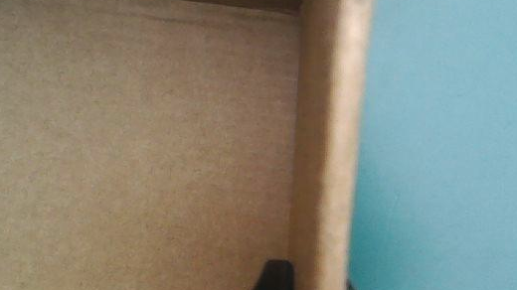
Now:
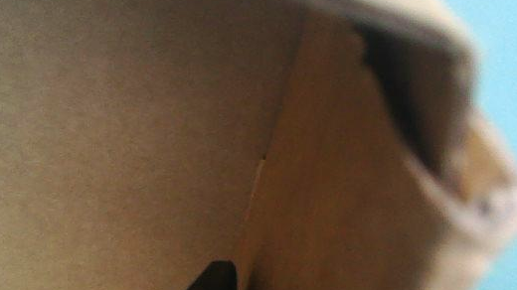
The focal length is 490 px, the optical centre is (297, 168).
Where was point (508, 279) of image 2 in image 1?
out of view
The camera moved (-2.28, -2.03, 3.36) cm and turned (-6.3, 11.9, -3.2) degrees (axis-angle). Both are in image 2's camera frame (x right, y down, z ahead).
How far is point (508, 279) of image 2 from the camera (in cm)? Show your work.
In image 1: out of view, so can't triangulate
Estimated depth ≈ 23.7 cm
